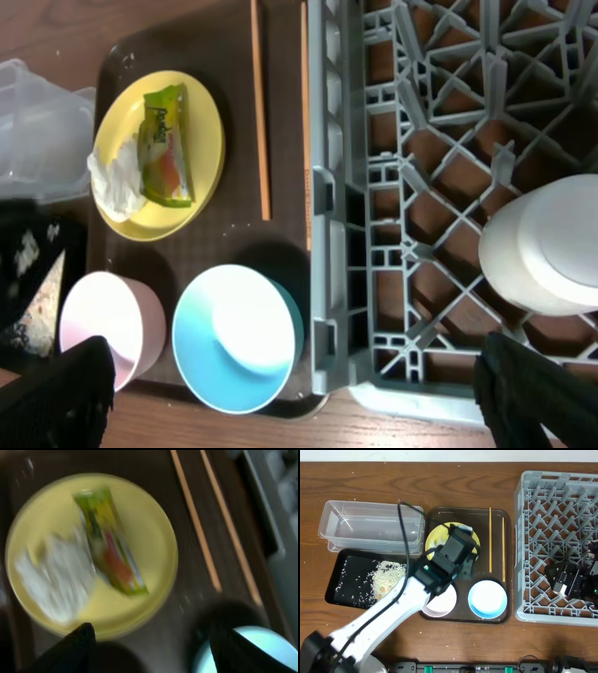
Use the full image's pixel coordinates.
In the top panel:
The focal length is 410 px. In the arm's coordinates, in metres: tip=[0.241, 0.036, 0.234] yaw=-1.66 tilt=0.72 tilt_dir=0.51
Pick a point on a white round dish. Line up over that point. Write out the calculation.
White round dish: at (591, 242)
Spot straight below the gripper: (427, 310)
Gap right in the image ≈ 0.083 m
Gap up in the image ≈ 0.037 m
Image right, in the arm's axes = (cos(yaw), sin(yaw)) = (cos(-1.66), sin(-1.66)) = (-0.089, -0.996)
Image up, in the arm's axes = (-sin(yaw), cos(yaw)) = (0.996, -0.089)
Move = gap right × image right + gap up × image up = 0.083 × (-0.089, -0.996) + 0.037 × (0.996, -0.089) = (0.029, -0.086) m
New position = tip + move = (0.241, 0.036) + (0.029, -0.086) = (0.270, -0.050) m
Distance to move = √(0.029² + (-0.086)²) = 0.091 m
Lined up before moving (within 0.02 m)? 0.091 ≥ 0.02, so no
